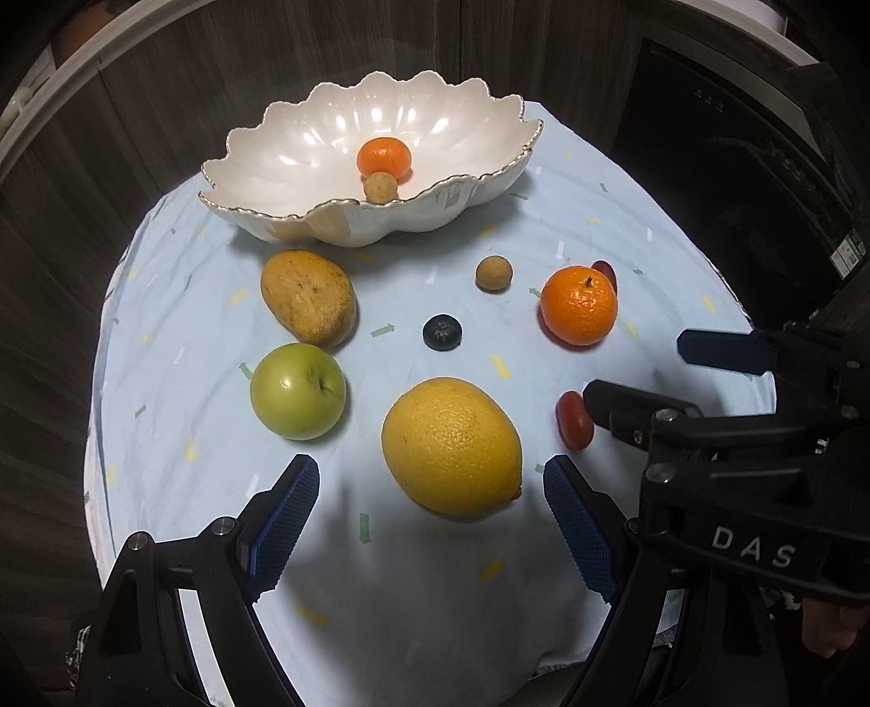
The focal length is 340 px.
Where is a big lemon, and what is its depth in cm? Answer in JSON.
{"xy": [451, 446], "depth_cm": 11.6}
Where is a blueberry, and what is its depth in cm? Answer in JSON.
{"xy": [442, 332], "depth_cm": 18.2}
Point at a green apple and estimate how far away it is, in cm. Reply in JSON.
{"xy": [297, 391], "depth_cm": 13.7}
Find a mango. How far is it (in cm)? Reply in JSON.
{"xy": [308, 296], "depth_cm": 17.4}
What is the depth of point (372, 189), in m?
0.222
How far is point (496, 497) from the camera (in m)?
0.119
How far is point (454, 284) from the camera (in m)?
0.208
